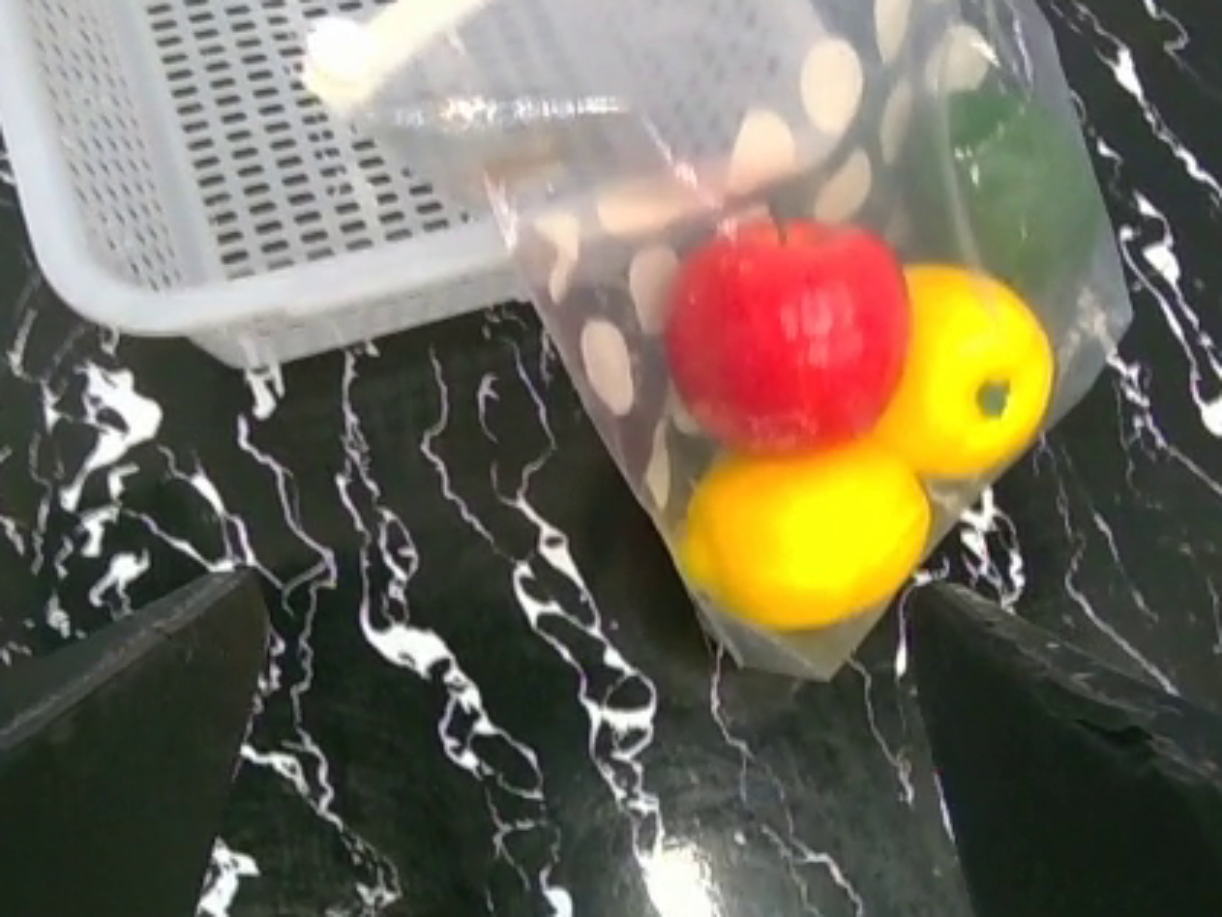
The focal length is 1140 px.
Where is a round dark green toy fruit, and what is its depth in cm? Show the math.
Position in the image: (1017, 210)
Endpoints: (979, 263), (1037, 101)
Apparent size = √((1037 − 979)² + (263 − 101)²) = 172 px
Actual size ≈ 5.8 cm
Distance from the camera = focal length × actual size / apparent size = 1140 × 5.8 / 172 = 38.4 cm
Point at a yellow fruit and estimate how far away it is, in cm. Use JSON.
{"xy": [811, 538], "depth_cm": 34.9}
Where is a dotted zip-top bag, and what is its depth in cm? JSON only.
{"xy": [741, 79], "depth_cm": 34.4}
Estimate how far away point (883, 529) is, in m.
0.358
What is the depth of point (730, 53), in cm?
33.8
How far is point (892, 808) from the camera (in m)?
0.388
